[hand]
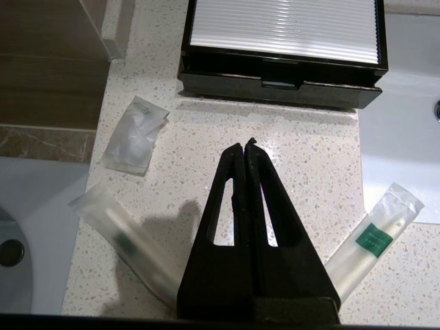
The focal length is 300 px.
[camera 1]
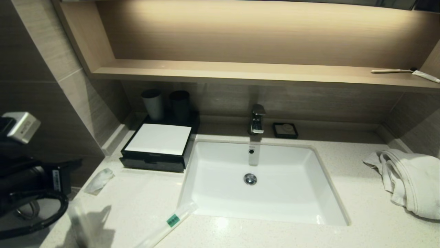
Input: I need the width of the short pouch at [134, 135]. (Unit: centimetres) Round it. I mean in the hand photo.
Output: 5cm
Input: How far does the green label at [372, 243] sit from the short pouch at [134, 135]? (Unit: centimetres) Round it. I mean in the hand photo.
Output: 28cm
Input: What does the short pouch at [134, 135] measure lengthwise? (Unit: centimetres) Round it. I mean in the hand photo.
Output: 8cm
